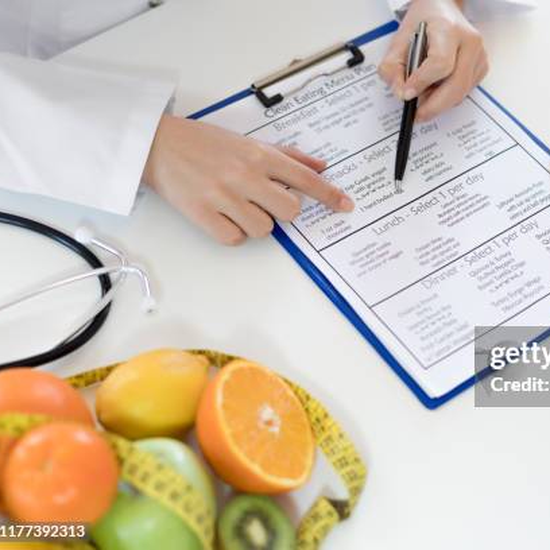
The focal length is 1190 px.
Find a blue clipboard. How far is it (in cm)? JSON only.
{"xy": [347, 305], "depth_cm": 86.7}
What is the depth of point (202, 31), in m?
1.027
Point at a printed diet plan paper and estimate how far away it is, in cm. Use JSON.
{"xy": [441, 219], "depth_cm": 91.4}
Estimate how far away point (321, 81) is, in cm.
99.7
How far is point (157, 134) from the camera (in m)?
0.919
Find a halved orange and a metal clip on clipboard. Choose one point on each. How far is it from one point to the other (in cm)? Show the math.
Halved orange: at (255, 430), depth ≈ 76.5 cm
Metal clip on clipboard: at (303, 66), depth ≈ 100.0 cm
Offset in the image plane ≈ 27.4 cm
Depth offset = 100.0 − 76.5 = 23.5 cm
Straight-line distance = √(offset in the image plane² + depth offset²) = √(27.4² + 23.5²) = 36.1 cm
